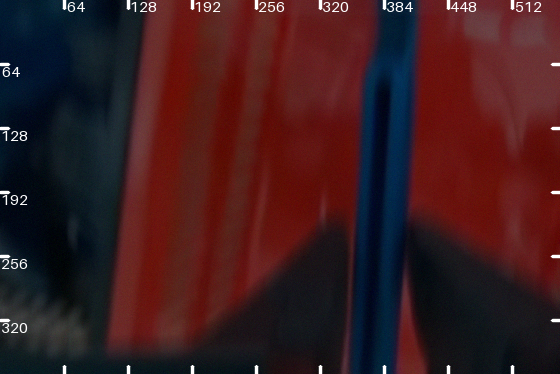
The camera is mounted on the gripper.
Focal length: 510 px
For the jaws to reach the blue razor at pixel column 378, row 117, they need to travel 0 cm left, 3 cm up and 0 cm back.
